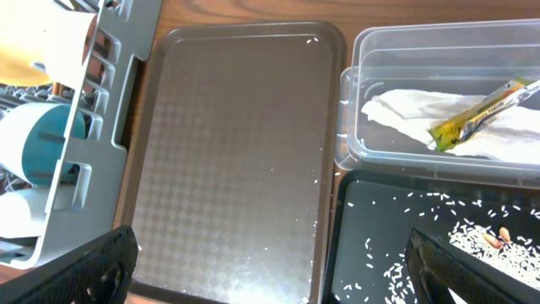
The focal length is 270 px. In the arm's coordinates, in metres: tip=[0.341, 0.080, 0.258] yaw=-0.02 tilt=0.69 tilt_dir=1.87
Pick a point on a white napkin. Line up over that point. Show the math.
White napkin: at (405, 114)
Where the gripper would land: (320, 224)
Error right in the image ≈ 0.105 m
Error up in the image ≈ 0.128 m
Image right, in the arm's axes = (cos(yaw), sin(yaw)) = (cos(-0.02), sin(-0.02)) = (1.000, -0.020)
Image up, in the arm's axes = (-sin(yaw), cos(yaw)) = (0.020, 1.000)
Move = error right × image right + error up × image up = 0.105 × (1.000, -0.020) + 0.128 × (0.020, 1.000) = (0.108, 0.126) m
Target = tip + move = (0.341, 0.080) + (0.108, 0.126) = (0.449, 0.206) m
Distance to move = √(0.108² + 0.126²) = 0.166 m
Lined up before the move (within 0.02 m)? 0.166 ≥ 0.02, so no
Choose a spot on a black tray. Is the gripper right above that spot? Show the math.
Black tray: at (370, 220)
Where the gripper would land: (320, 224)
Error right in the image ≈ 0.060 m
Error up in the image ≈ 0.005 m
Image right, in the arm's axes = (cos(yaw), sin(yaw)) = (cos(-0.02), sin(-0.02)) = (1.000, -0.020)
Image up, in the arm's axes = (-sin(yaw), cos(yaw)) = (0.020, 1.000)
Move = error right × image right + error up × image up = 0.060 × (1.000, -0.020) + 0.005 × (0.020, 1.000) = (0.060, 0.004) m
Target = tip + move = (0.341, 0.080) + (0.060, 0.004) = (0.401, 0.084) m
Distance to move = √(0.060² + 0.004²) = 0.060 m
Lined up (within 0.02 m)? 0.060 ≥ 0.02, so no
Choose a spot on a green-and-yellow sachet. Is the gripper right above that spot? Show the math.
Green-and-yellow sachet: at (477, 114)
Where the gripper would land: (320, 224)
Error right in the image ≈ 0.170 m
Error up in the image ≈ 0.115 m
Image right, in the arm's axes = (cos(yaw), sin(yaw)) = (cos(-0.02), sin(-0.02)) = (1.000, -0.020)
Image up, in the arm's axes = (-sin(yaw), cos(yaw)) = (0.020, 1.000)
Move = error right × image right + error up × image up = 0.170 × (1.000, -0.020) + 0.115 × (0.020, 1.000) = (0.172, 0.112) m
Target = tip + move = (0.341, 0.080) + (0.172, 0.112) = (0.513, 0.192) m
Distance to move = √(0.172² + 0.112²) = 0.205 m
Lined up (within 0.02 m)? 0.205 ≥ 0.02, so no
